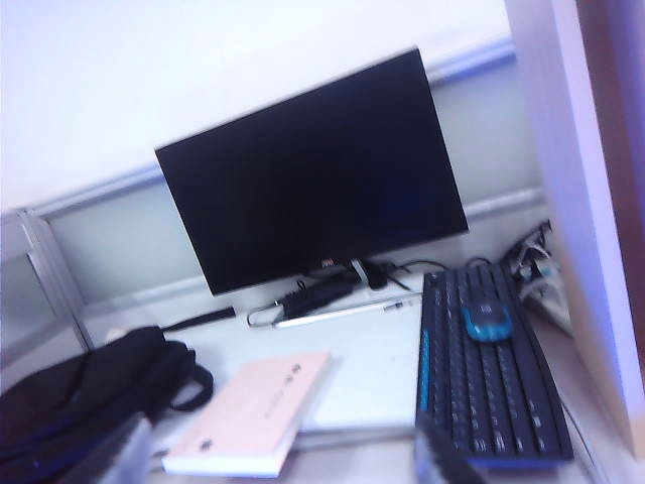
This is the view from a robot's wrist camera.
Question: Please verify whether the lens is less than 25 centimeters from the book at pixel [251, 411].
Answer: no

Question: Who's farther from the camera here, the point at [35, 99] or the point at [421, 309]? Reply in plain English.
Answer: The point at [35, 99] is further away.

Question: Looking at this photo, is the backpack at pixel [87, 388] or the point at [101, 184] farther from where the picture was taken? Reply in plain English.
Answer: That's the point at [101, 184].

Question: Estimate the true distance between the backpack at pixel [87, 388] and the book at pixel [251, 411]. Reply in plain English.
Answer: Straight line: 30.7 centimeters.

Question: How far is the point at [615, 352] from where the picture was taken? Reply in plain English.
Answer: Estimated at 43.6 centimeters.

